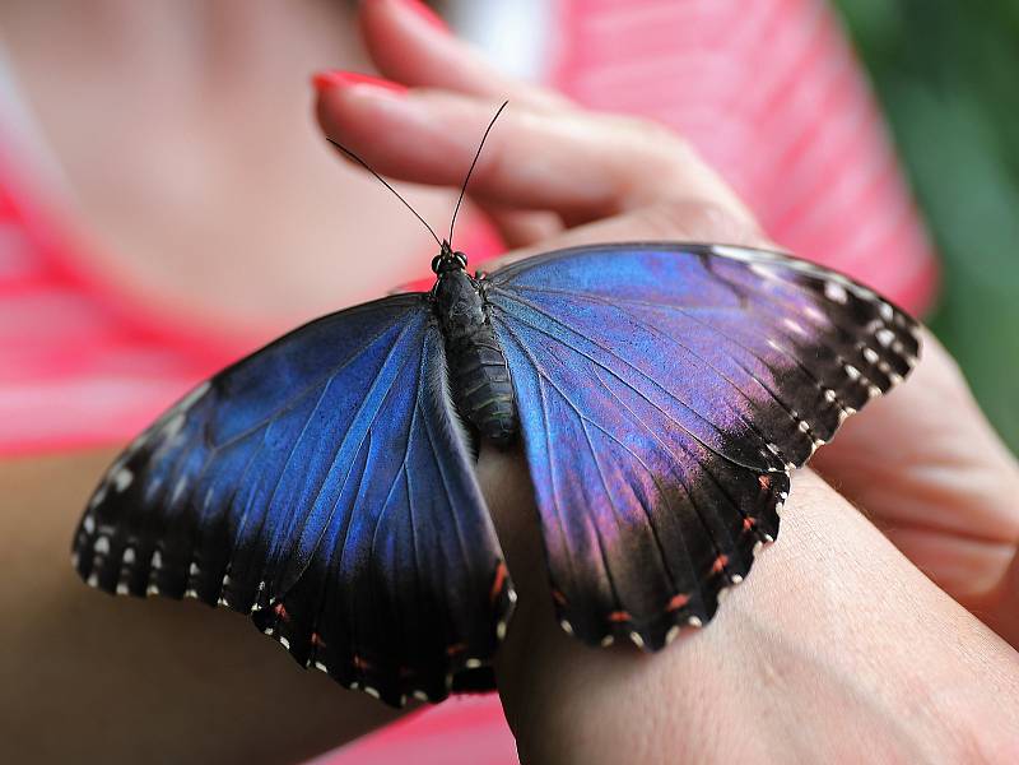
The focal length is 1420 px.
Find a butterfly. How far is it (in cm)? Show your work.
Position in the image: (506, 369)
Edges: (79, 566), (913, 343)
Apparent size = √((913 − 79)² + (566 − 343)²) = 863 px
Real size ≈ 11.5 cm
Distance = focal length × real size / apparent size = 1420 × 11.5 / 863 = 18.9 cm
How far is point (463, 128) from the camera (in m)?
0.23
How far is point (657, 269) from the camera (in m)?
0.20
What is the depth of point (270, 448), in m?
0.19
